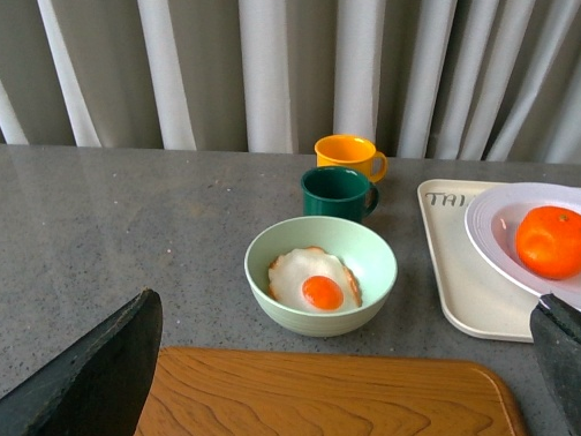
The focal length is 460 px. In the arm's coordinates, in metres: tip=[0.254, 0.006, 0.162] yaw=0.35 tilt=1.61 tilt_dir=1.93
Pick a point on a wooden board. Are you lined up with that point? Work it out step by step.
Wooden board: pixel (326, 416)
Where the gripper would land, going straight down: below the image
Error right in the image ≈ 0.015 m
Error up in the image ≈ 0.132 m
Image right, in the arm's axes = (cos(yaw), sin(yaw)) = (cos(0.35), sin(0.35)) = (0.939, 0.343)
Image up, in the arm's axes = (-sin(yaw), cos(yaw)) = (-0.343, 0.939)
Move = error right × image right + error up × image up = 0.015 × (0.939, 0.343) + 0.132 × (-0.343, 0.939) = (-0.031, 0.129) m
Target = tip + move = (0.254, 0.006) + (-0.031, 0.129) = (0.223, 0.135) m
Length of the move = √((-0.031)² + 0.129²) = 0.133 m
Lined up (within 0.02 m)? 0.133 ≥ 0.02, so no
